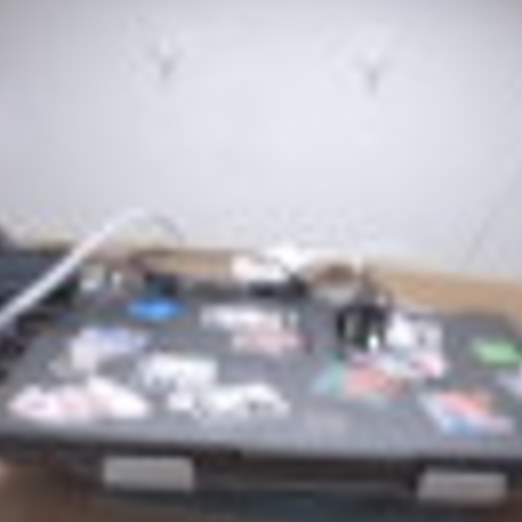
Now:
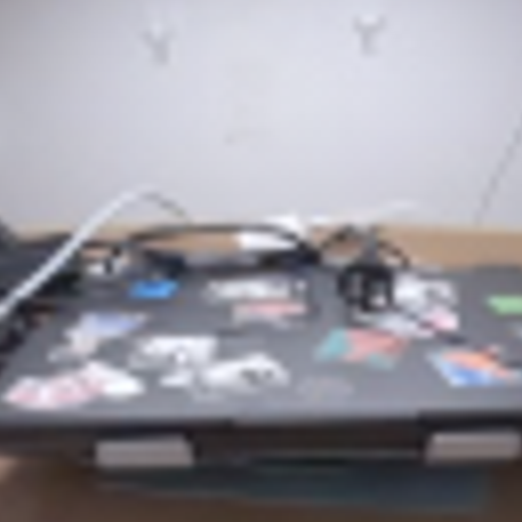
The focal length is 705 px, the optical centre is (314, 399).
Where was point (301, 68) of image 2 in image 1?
[304, 101]
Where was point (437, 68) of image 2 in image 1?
[436, 113]
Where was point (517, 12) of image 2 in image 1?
[519, 65]
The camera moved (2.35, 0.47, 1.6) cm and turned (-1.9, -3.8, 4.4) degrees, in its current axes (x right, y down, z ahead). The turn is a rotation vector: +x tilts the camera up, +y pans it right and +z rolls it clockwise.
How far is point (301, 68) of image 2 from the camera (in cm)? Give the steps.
Same point in image 1: (304, 101)
Lens distortion: too large to triangulate
Depth ~ 67.7 cm
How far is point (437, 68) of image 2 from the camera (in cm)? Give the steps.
Same point in image 1: (436, 113)
Lens distortion: too large to triangulate
Depth ~ 67.5 cm
